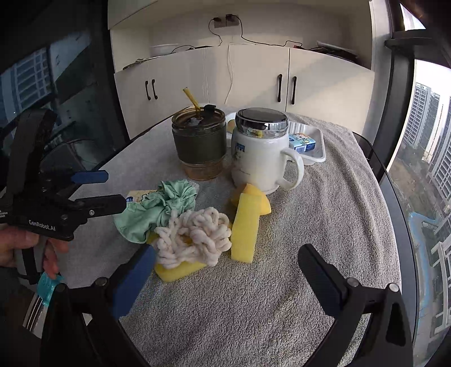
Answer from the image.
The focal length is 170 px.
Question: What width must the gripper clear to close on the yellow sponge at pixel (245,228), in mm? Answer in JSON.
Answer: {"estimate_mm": 25}

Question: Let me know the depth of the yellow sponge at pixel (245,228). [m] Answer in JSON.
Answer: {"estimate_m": 0.164}

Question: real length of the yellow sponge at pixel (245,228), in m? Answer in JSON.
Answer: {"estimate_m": 0.076}

